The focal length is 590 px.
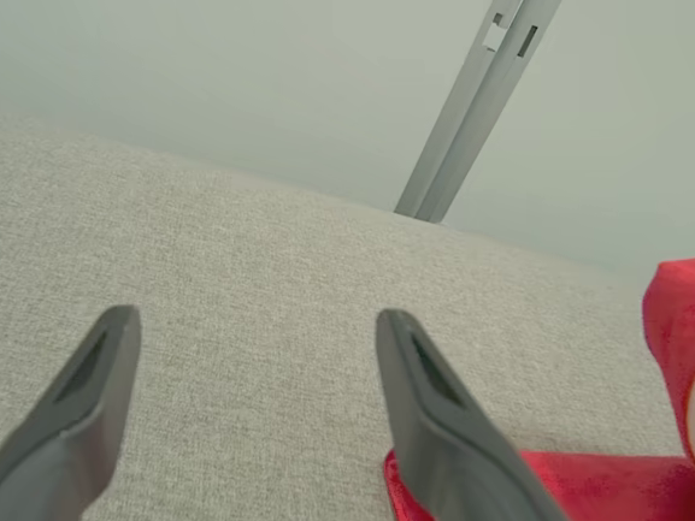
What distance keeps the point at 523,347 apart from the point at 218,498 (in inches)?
8.48

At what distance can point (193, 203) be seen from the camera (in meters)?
0.363

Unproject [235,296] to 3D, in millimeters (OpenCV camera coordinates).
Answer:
(-56, 18, 293)

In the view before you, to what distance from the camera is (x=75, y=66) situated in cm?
65.5

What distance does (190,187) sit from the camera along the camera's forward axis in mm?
383

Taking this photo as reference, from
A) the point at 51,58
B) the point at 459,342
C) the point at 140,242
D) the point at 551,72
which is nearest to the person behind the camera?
the point at 140,242

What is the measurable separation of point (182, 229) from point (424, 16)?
479mm

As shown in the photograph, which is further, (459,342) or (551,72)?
(551,72)

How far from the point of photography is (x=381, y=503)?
0.222 meters

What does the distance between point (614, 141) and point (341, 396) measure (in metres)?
0.677

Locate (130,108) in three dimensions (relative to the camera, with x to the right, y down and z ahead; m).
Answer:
(-0.262, -0.187, 0.689)

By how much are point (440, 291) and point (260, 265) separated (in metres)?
0.116

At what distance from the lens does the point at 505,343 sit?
35.0 cm

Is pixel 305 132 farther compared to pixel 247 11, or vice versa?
pixel 305 132

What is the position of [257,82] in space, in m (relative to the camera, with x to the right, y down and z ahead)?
(-0.107, -0.212, 0.699)

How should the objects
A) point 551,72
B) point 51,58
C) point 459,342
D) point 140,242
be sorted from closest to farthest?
point 140,242
point 459,342
point 51,58
point 551,72

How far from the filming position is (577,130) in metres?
0.799

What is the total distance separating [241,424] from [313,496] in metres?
0.039

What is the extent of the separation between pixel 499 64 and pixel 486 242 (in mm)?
330

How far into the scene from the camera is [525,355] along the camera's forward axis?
0.348m

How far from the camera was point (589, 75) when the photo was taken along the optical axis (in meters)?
0.764

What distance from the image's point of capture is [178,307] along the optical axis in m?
0.268

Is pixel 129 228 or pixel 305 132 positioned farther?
pixel 305 132
